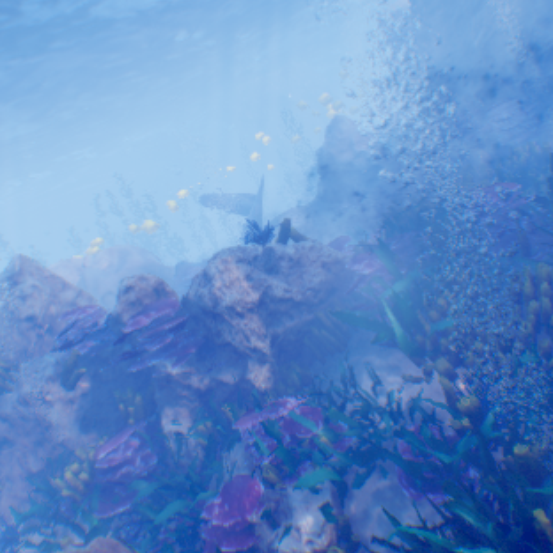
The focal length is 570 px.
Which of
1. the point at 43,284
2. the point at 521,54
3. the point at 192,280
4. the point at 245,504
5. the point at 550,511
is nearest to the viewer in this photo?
the point at 550,511

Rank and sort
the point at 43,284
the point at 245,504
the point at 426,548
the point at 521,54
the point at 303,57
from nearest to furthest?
the point at 426,548 < the point at 245,504 < the point at 43,284 < the point at 521,54 < the point at 303,57

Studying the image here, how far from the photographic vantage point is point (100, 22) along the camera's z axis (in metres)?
22.0

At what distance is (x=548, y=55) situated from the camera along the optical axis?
15.5 meters

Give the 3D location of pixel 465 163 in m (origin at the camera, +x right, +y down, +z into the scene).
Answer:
(5.45, -3.38, 16.42)

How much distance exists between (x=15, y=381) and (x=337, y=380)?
5.86 m

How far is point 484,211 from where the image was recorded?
9.56 m

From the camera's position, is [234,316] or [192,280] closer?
[234,316]

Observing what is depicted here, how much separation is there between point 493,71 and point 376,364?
14.0 metres

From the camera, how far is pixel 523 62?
16994mm

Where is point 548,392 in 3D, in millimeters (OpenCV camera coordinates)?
(3030, 1224, 6801)

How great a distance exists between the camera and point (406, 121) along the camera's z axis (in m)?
22.3

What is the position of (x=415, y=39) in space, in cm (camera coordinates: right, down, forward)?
(548, -944, 2148)

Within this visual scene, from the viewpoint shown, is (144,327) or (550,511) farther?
(144,327)

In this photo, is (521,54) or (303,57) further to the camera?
(303,57)

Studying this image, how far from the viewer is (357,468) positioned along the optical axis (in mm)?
7689

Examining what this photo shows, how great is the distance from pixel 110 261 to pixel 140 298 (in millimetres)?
11909

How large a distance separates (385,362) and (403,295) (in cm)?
118

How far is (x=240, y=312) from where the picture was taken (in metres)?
8.98

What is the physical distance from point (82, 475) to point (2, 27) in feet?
54.7

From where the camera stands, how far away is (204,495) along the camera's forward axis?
7.79 m

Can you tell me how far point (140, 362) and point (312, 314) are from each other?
2894 mm

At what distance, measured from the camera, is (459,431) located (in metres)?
7.21
